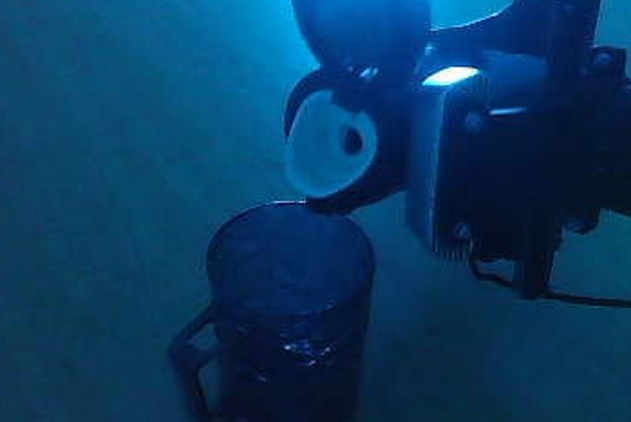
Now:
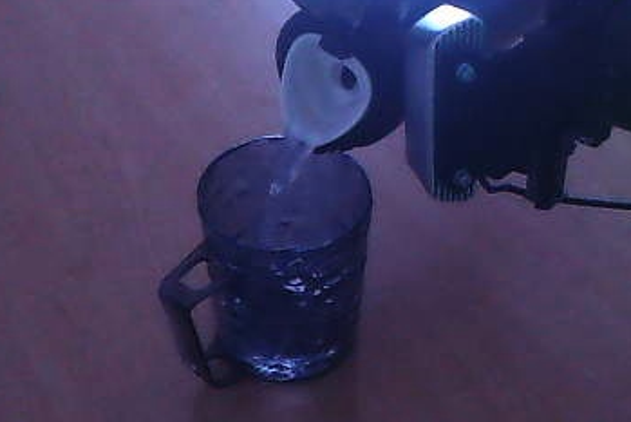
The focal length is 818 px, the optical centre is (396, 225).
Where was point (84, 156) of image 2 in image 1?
[95, 216]
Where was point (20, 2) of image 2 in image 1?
[37, 66]
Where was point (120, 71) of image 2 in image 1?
[132, 133]
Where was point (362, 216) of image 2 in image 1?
[365, 280]
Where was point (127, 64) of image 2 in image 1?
[139, 126]
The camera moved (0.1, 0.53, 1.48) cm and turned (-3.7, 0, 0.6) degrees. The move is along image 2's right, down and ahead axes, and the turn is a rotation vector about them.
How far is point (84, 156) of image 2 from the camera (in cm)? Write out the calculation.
In image 1: (95, 216)
Lens distortion: small
Corrected for the turn = (95, 216) rotated by (3.7, 0, -0.6) degrees = (94, 166)
Disparity in x = 94 - 84 = 10 px
Pixels from centre = 94 - 396 = -302 px
Depth = (focal length · move right - pixels from centre · move ahead) / disparity = (818 · 0.1 - (-302) · 1.48) / 10 = (81.8 - (-446.96)) / 10 = 528.76 / 10 = 52.9 cm
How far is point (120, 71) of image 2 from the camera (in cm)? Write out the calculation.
In image 1: (132, 133)
Lens distortion: small
Corrected for the turn = (132, 133) rotated by (3.7, 0, -0.6) degrees = (128, 82)
Disparity in y = 82 - 71 = 11 px
Pixels from centre = 82 - 225 = -143 px
Depth = (focal length · move down - pixels from centre · move ahead) / disparity = (818 · 0.53 - (-143) · 1.48) / 11 = (433.54 - (-211.64)) / 11 = 645.18 / 11 = 58.7 cm
